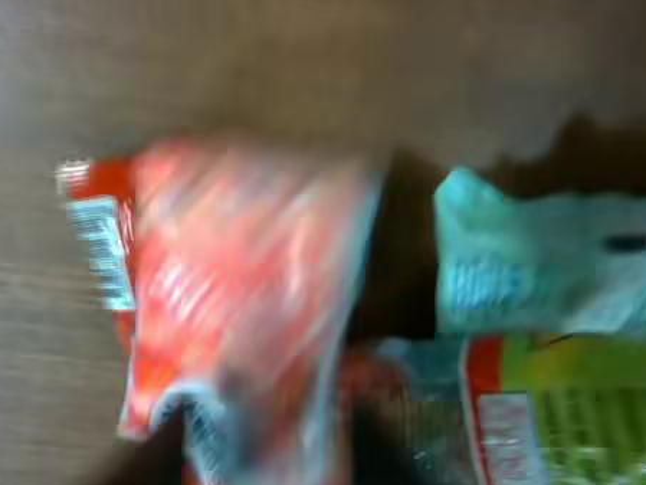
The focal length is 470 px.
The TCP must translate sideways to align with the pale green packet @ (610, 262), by 8.2 centimeters to the right.
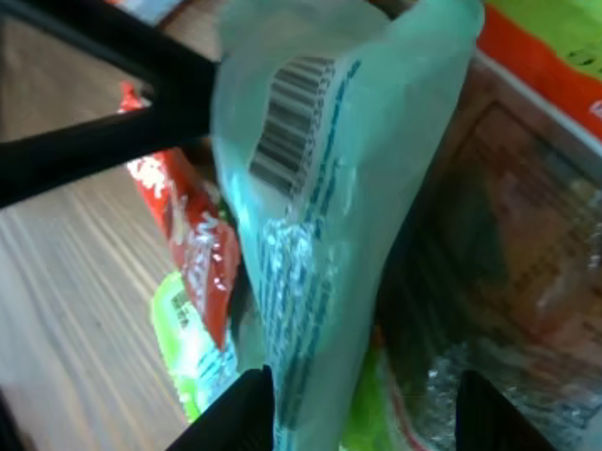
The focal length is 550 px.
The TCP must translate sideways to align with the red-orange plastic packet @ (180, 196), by 5.3 centimeters to the left.
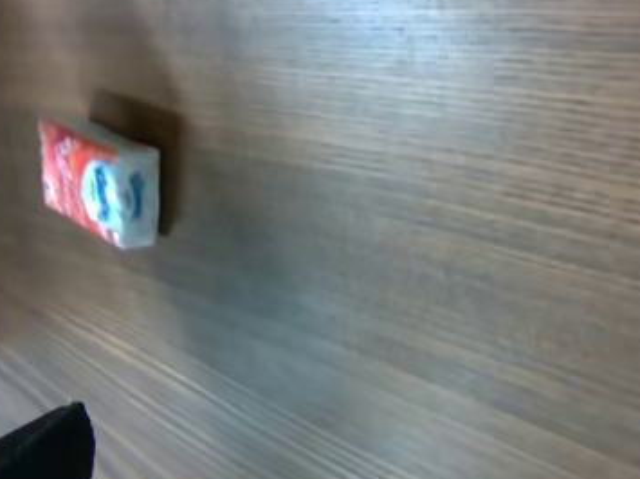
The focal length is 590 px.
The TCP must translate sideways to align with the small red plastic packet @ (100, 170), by 13.9 centimeters to the left.
